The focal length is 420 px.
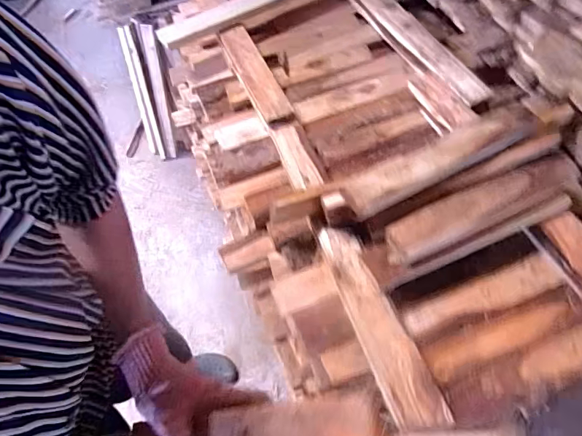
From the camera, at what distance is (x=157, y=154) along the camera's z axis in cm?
170.0

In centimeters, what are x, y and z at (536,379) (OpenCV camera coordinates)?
(30.6, 20.1, 52.9)

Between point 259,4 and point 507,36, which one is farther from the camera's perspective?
point 259,4

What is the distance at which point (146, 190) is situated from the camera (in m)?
1.631

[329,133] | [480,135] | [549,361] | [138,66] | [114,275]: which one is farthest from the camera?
[138,66]

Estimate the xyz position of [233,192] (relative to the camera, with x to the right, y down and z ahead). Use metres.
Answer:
(-0.098, -0.043, 0.720)

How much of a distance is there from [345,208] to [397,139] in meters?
0.218

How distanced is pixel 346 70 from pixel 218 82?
0.858 feet

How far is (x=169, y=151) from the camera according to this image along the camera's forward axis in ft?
5.527

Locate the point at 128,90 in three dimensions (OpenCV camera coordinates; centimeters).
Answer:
(-63.5, -50.1, 166.0)

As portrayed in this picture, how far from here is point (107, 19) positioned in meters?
1.455

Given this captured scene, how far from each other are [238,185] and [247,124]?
0.423ft

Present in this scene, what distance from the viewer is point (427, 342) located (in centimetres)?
55.3

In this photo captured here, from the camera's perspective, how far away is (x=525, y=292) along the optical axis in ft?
1.937

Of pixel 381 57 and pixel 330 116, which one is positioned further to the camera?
pixel 381 57

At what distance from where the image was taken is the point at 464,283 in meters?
0.595

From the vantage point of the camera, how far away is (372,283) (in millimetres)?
563

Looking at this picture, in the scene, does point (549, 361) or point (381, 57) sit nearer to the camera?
point (549, 361)

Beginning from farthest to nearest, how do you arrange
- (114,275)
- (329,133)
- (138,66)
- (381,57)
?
(138,66)
(381,57)
(329,133)
(114,275)

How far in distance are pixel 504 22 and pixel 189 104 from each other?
68.2 centimetres

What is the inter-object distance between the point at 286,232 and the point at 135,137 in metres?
1.345

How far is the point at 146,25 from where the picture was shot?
1382 millimetres

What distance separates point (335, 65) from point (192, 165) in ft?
3.033
